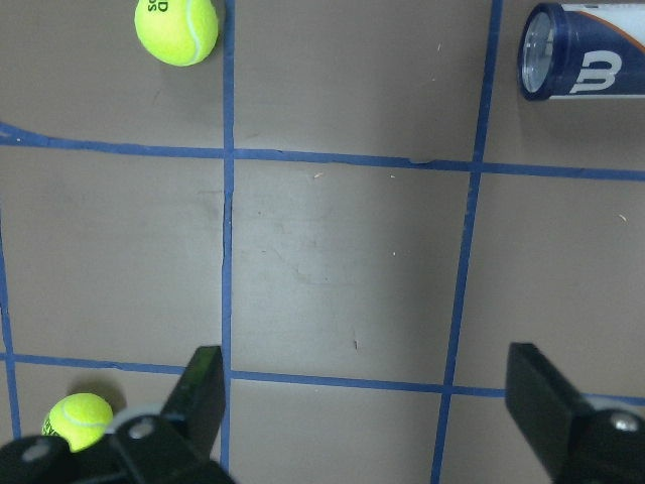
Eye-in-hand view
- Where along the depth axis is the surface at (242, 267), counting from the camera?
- 48.5 centimeters
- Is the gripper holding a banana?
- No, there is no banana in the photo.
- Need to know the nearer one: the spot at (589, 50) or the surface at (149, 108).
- the spot at (589, 50)
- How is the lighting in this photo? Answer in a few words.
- Fairly even, with soft shadows.
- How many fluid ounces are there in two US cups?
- There are 16 US fluid ounces in two US cups.
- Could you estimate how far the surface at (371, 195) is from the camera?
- 46.3 centimeters
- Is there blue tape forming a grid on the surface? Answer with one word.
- Yes
